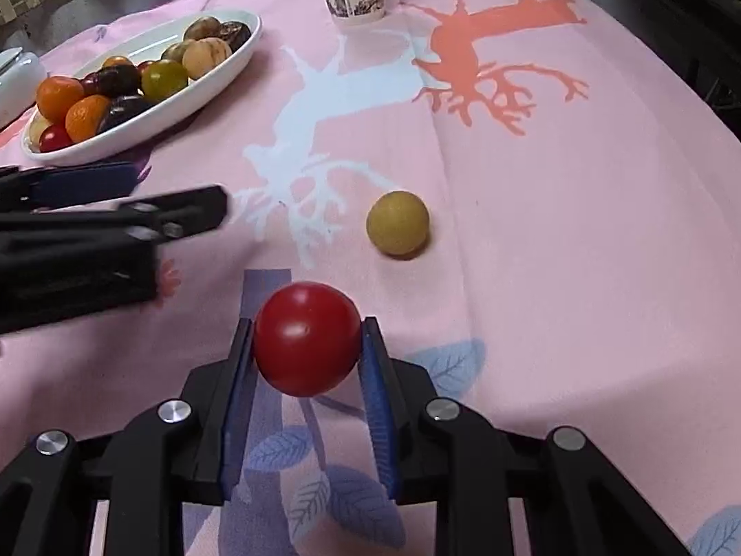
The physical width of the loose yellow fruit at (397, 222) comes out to 2.8 centimeters.
